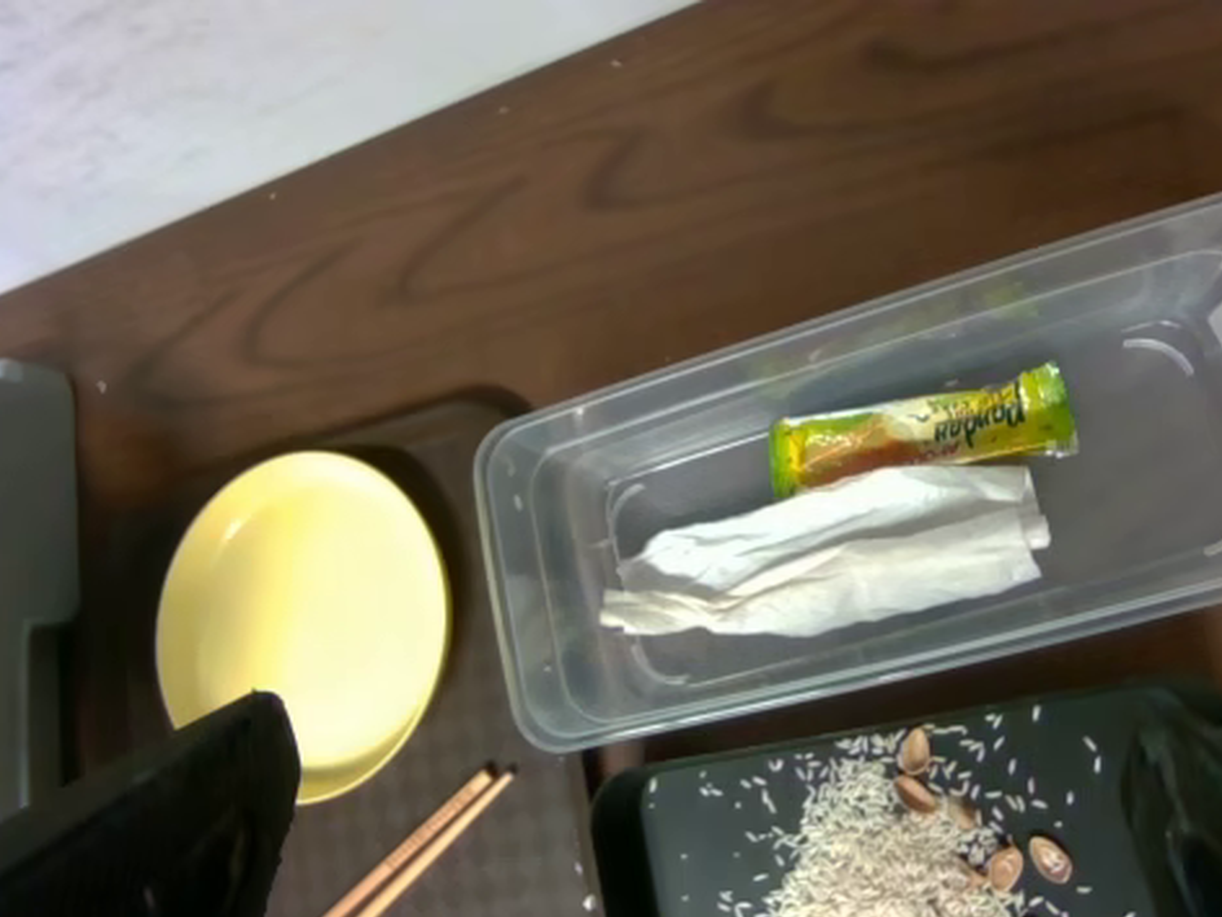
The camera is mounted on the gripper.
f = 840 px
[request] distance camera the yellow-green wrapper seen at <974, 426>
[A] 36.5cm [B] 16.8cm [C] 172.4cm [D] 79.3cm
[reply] [A] 36.5cm
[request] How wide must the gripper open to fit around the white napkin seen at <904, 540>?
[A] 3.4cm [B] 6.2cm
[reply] [B] 6.2cm
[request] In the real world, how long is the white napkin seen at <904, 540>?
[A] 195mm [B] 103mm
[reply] [A] 195mm
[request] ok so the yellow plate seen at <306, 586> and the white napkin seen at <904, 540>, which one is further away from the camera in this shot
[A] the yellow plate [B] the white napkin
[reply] [A] the yellow plate
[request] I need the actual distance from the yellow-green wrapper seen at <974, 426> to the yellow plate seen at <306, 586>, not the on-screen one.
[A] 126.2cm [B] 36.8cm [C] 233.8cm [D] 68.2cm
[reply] [B] 36.8cm
